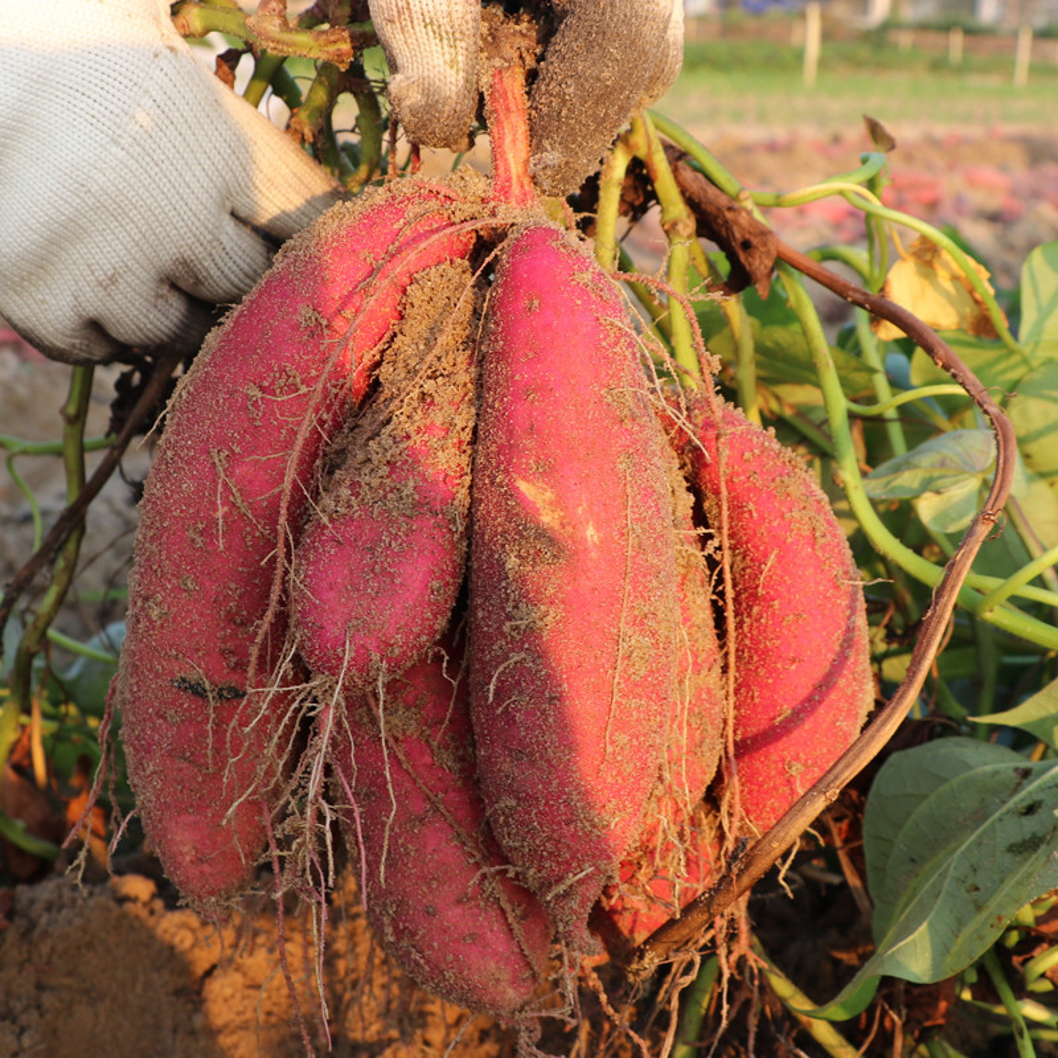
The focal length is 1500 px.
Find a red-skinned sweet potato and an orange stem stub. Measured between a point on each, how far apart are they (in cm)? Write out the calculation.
Red-skinned sweet potato: pixel (246, 525), depth ~ 39.3 cm
Orange stem stub: pixel (509, 111), depth ~ 41.2 cm
Difference across the image ~ 13.3 cm
Depth difference = 41.2 - 39.3 = 1.9 cm
Distance = sqrt(difference across the image**2 + depth difference**2) = sqrt(13.3**2 + 1.9**2) = 13.4 cm
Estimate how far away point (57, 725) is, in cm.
59.5
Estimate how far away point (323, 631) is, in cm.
37.0
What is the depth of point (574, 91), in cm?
40.6
